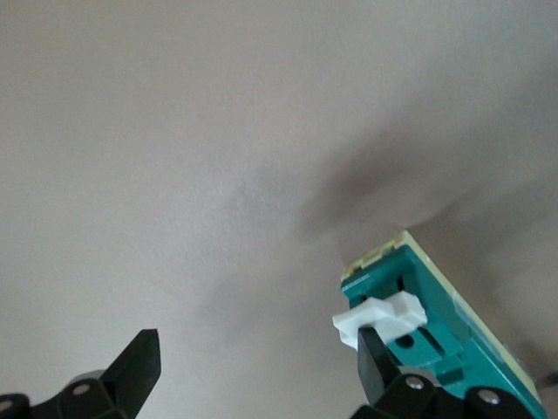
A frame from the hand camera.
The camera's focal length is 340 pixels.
**How far does the point at (172,364) lie from the point of view of this shot (m)? Answer in a sentence.**
I'd estimate 0.299 metres.

**How far does the handle @ (381,319) lie from the point of view of this shot (m)? Answer in a sentence.**
I'd estimate 0.149 metres.

**How far does the point at (27,25) lie from the point of view of this shot (m)? Answer in a sentence.**
I'd estimate 0.216 metres.

**How far does the point at (299,354) lie from the point of view of this shot (m)? Answer in a sentence.**
I'd estimate 0.245 metres.

**How far does the point at (158,273) lie from the point of view of this shot (m)? Answer in a sentence.**
I'd estimate 0.261 metres.

**How far does the point at (375,324) lie from the point of view of this shot (m)? Answer in a sentence.**
I'd estimate 0.152 metres.

**the point at (304,398) further than 0.13 metres from cam
(Y/N)**
Y.

